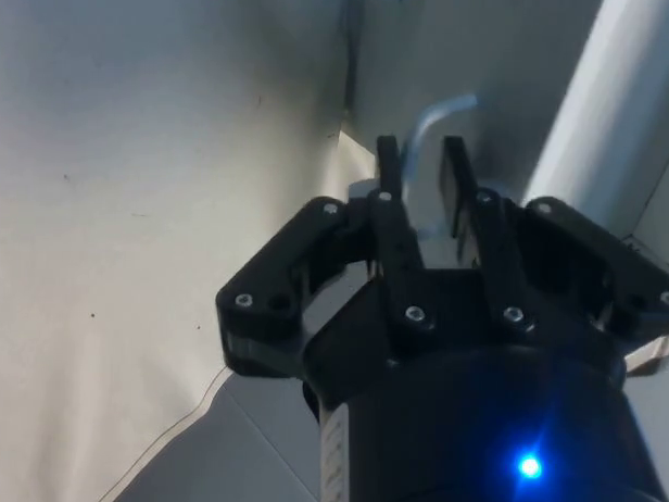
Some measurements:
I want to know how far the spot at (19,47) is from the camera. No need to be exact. 401 mm.
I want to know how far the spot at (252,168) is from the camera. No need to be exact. 582 mm.
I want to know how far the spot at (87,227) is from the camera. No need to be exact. 508 mm.
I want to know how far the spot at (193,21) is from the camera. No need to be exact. 465 mm.
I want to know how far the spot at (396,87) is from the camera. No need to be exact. 524 mm.
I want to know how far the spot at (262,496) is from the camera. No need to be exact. 1330 mm.
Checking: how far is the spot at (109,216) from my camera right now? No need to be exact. 516 mm.
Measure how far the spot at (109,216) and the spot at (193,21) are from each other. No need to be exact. 162 mm.
